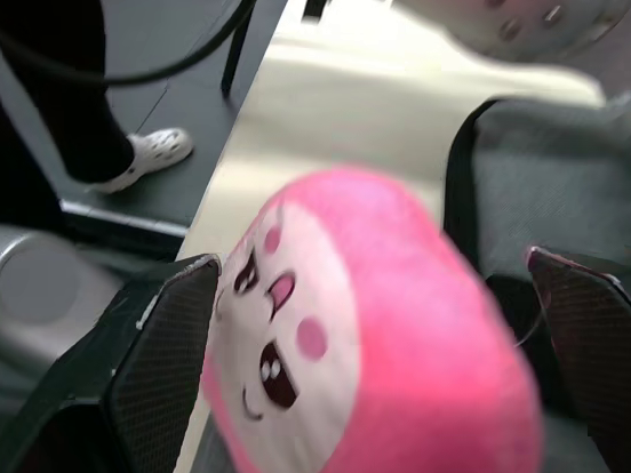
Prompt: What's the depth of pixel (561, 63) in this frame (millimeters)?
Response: The depth is 139 millimeters.

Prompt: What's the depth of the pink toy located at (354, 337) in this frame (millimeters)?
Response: The depth is 75 millimeters.

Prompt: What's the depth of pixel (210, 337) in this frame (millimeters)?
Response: The depth is 107 millimeters.

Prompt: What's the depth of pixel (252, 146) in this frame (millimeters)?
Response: The depth is 212 millimeters.

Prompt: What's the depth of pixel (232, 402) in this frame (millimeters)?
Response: The depth is 96 millimeters.

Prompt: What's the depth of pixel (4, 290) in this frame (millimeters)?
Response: The depth is 308 millimeters.

